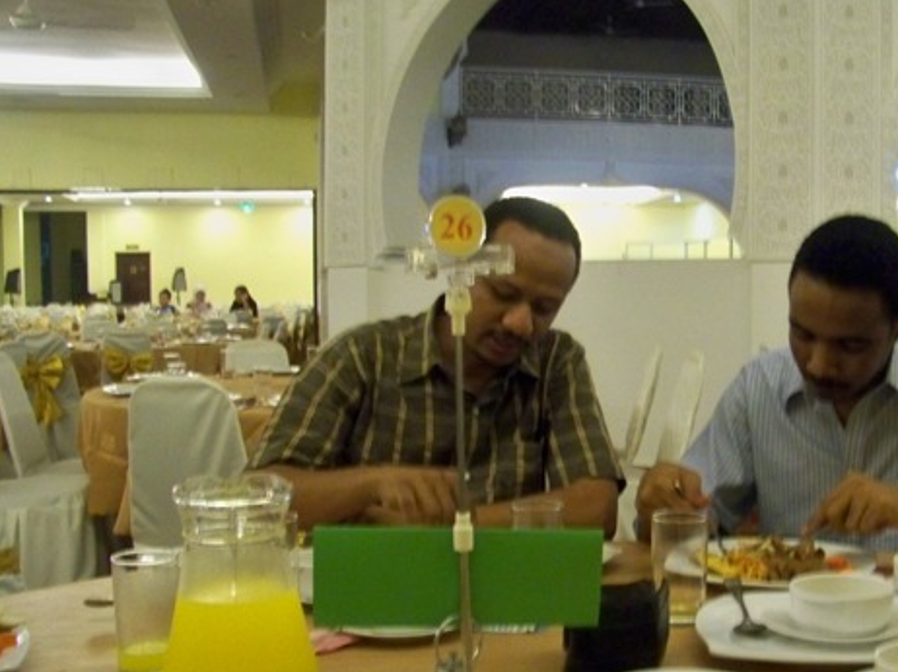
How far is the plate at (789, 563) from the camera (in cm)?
155.6
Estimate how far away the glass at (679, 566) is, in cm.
141.6
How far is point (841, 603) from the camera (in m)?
1.309
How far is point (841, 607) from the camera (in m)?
1.309
